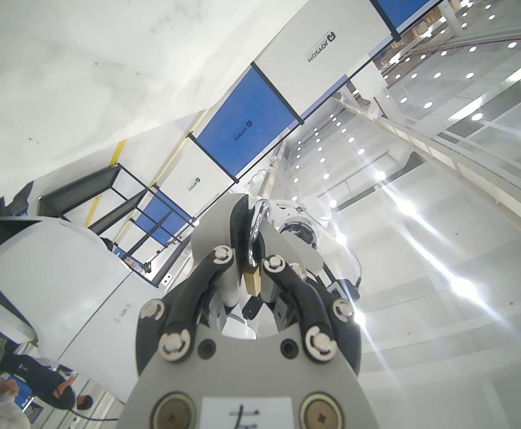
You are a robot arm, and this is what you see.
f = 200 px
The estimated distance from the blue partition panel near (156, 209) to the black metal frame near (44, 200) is 321 cm.
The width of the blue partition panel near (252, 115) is 90 cm.
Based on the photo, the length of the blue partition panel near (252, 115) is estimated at 138 cm.
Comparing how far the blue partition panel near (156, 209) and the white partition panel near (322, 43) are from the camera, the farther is the blue partition panel.
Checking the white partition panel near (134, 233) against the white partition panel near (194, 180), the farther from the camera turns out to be the white partition panel near (134, 233).
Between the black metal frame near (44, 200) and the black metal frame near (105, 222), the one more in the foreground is the black metal frame near (44, 200).
